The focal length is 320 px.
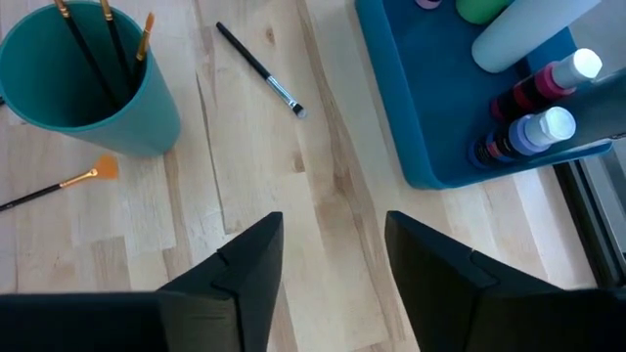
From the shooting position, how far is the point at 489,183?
0.338 meters

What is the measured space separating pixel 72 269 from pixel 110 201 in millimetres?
64

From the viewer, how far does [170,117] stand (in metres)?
0.267

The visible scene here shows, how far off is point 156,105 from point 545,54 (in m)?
0.382

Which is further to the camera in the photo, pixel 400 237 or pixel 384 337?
pixel 384 337

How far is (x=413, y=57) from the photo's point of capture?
359mm

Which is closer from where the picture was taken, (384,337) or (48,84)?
(48,84)

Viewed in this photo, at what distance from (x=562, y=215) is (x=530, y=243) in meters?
0.052

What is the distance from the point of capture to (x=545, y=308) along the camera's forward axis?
0.043m

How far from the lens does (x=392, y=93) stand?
1.007 feet

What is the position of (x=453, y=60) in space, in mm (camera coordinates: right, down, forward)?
(163, -130, 364)

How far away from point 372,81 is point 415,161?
0.362 ft

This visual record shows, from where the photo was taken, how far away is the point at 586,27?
386mm

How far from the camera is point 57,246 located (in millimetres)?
277

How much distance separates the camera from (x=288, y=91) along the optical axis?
332 mm

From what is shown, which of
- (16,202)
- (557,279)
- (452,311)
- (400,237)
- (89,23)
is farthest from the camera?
(557,279)

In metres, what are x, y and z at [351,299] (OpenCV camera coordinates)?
(0.038, 0.118, 0.297)
